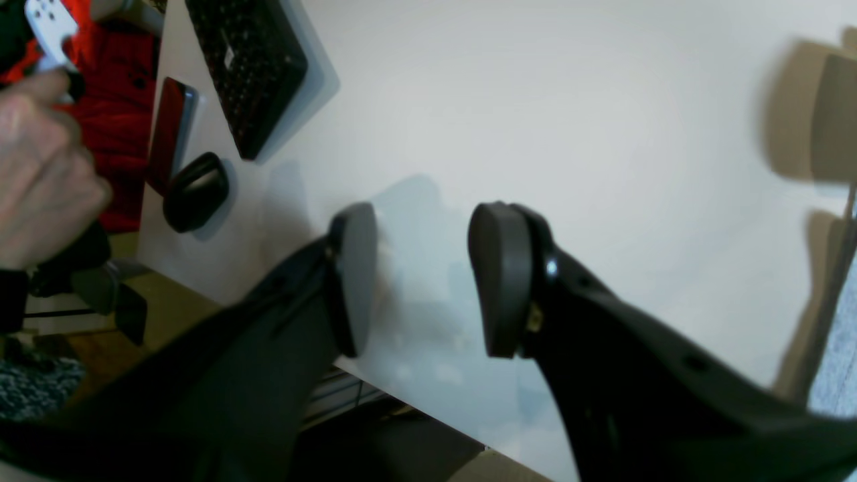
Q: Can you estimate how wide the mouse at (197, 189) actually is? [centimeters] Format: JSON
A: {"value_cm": 5.7}
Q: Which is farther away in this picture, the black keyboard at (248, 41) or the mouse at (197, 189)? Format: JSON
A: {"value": "mouse"}
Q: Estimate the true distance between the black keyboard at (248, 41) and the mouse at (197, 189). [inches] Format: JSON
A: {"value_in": 6.4}
